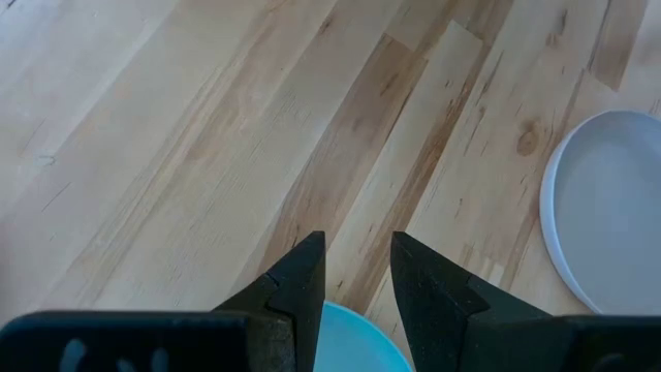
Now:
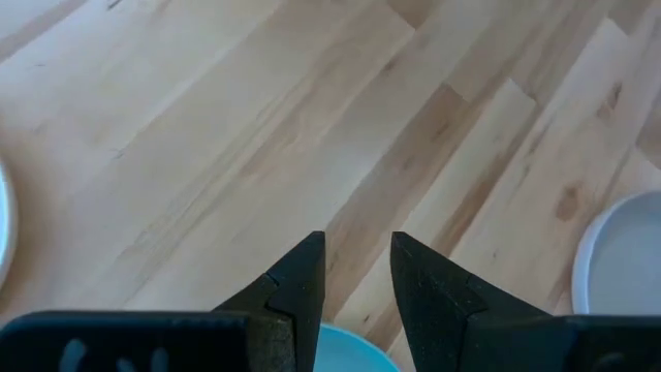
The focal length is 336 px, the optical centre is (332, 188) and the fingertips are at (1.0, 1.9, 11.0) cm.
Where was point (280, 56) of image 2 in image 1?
[207, 33]
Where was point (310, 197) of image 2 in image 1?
[264, 172]
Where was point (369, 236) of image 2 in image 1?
[331, 201]
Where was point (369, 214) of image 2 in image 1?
[327, 179]
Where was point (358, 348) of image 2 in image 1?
[337, 316]
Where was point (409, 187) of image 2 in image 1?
[363, 147]
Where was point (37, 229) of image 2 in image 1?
out of view
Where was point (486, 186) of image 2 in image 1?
[443, 133]
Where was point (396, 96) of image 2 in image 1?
[337, 55]
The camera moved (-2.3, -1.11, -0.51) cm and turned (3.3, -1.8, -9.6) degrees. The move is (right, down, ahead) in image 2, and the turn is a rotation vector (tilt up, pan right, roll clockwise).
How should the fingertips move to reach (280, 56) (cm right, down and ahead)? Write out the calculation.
In image 1: (207, 33)
Lens distortion: small
Corrected for the turn = (207, 33) rotated by (-3.3, 1.8, 9.6) degrees = (247, 40)
Shift in x = 247 - 280 = -33 px
Pixels from centre = 247 - 332 = -85 px
Depth = (focal length * move right - pixels from centre * move ahead) / shift = (336 * (-2.3) - (-85) * (-0.51)) / (-33) = (-772.8 - 43.35) / (-33) = -816.15 / (-33) = 24.7 cm
Right of the camera = (x - centre x) * depth / focal length = (280 - 332) * 24.7 / 336 = -3.8 cm
Down from the camera = (y - centre y) * depth / focal length = (56 - 188) * 24.7 / 336 = -9.7 cm
Offset = (right, down, depth) - fingertips = (-3.8, -9.7, 24.7) - (1.0, 1.9, 11.0) = (-4.8, -11.6, 13.7) cm
Would the fingertips close on that exact spot? no
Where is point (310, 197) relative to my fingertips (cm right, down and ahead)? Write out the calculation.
In image 1: (264, 172)
Lens distortion: small
Corrected for the turn = (264, 172) rotated by (-3.3, 1.8, 9.6) degrees = (277, 181)
Shift in x = 277 - 310 = -33 px
Pixels from centre = 277 - 332 = -55 px
Depth = (focal length * move right - pixels from centre * move ahead) / shift = (336 * (-2.3) - (-55) * (-0.51)) / (-33) = (-772.8 - 28.05) / (-33) = -800.85 / (-33) = 24.3 cm
Right of the camera = (x - centre x) * depth / focal length = (310 - 332) * 24.3 / 336 = -1.6 cm
Down from the camera = (y - centre y) * depth / focal length = (197 - 188) * 24.3 / 336 = 0.7 cm
Offset = (right, down, depth) - fingertips = (-1.6, 0.7, 24.3) - (1.0, 1.9, 11.0) = (-2.6, -1.2, 13.3) cm
Would the fingertips close on that exact spot? no
